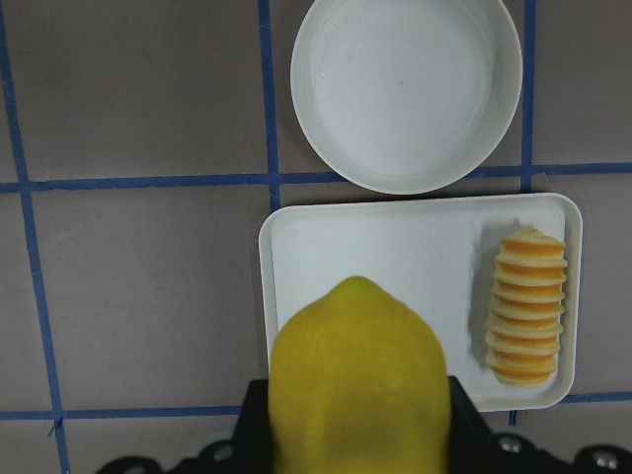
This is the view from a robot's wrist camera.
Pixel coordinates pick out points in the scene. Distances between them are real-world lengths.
How far is the spot at column 398, row 406 located from the spot at column 333, row 372? A rough figure will do.
=> 2 cm.
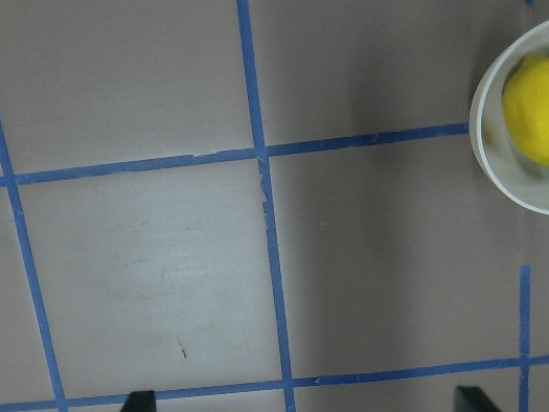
How far is the spot at column 513, row 137 located from the spot at column 347, row 397? A rough figure will do.
=> 30 cm.
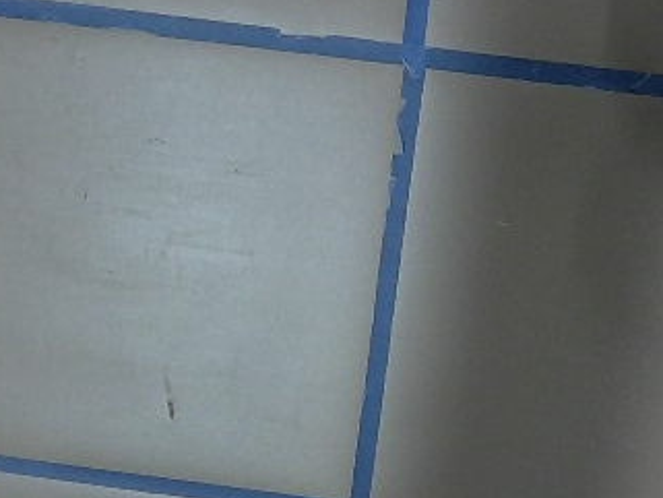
How far is the spot at column 509, row 426 located from the spot at column 87, row 106? A rough figure will do.
=> 26 cm.
